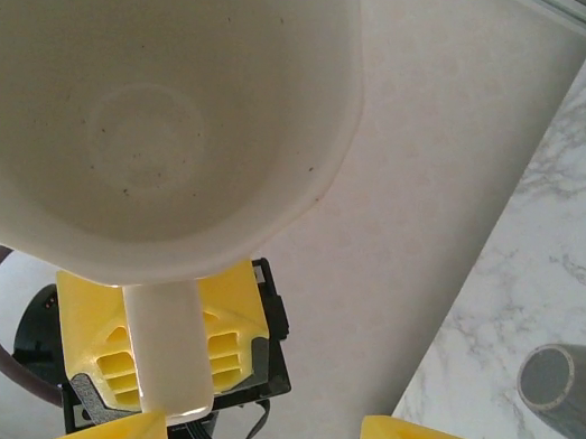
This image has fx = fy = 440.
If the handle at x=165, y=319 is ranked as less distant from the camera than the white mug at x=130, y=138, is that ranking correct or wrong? correct
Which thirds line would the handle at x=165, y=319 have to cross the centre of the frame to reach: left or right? right
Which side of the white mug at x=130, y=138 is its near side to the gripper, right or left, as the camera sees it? right
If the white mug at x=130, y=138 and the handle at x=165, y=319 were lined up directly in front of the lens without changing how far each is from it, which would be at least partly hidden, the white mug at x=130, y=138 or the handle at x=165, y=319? the white mug
